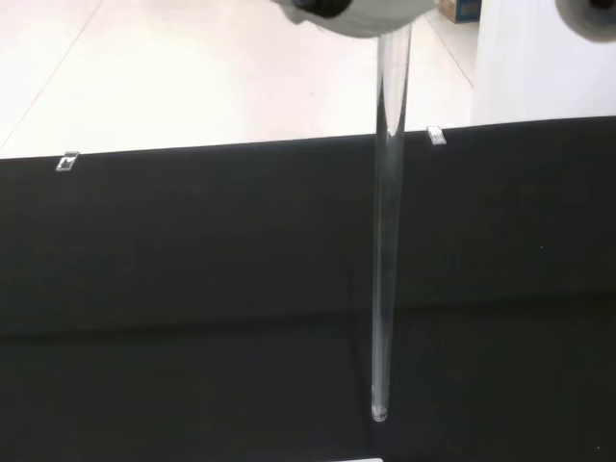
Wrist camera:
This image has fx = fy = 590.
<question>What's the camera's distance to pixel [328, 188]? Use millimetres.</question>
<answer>736mm</answer>
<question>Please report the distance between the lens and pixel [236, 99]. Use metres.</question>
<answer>2.767m</answer>
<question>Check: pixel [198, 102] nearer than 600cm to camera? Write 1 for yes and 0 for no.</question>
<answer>1</answer>
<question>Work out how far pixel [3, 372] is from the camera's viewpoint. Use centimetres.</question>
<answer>52.4cm</answer>
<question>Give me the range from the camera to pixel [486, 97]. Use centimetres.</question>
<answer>150.5cm</answer>
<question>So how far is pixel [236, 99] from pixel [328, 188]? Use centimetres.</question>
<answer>214.1cm</answer>
